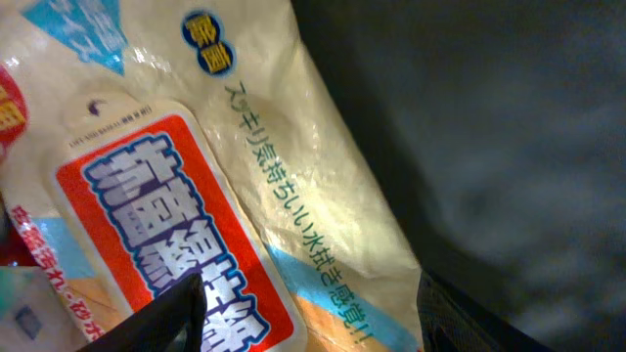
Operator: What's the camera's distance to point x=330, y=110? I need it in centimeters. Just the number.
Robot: 10.5
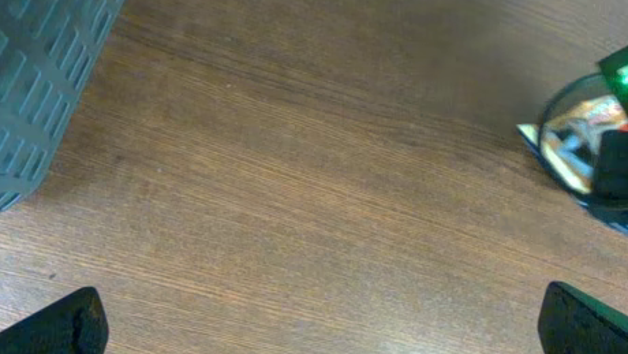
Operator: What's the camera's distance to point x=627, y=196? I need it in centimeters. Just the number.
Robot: 28.0
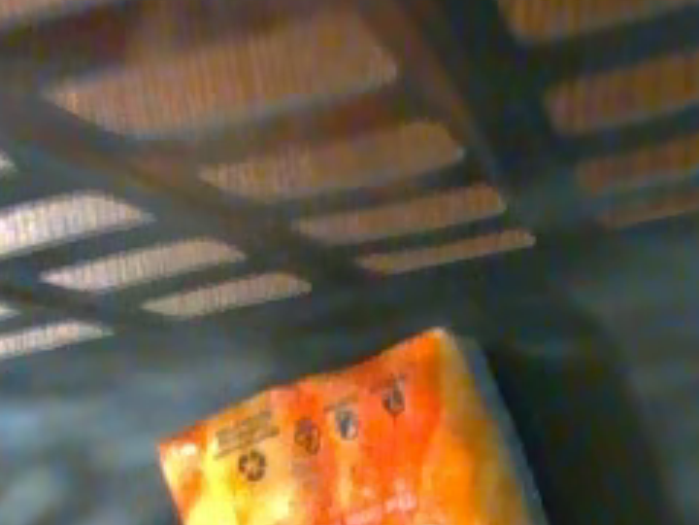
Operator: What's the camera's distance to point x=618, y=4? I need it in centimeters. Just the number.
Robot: 7.5
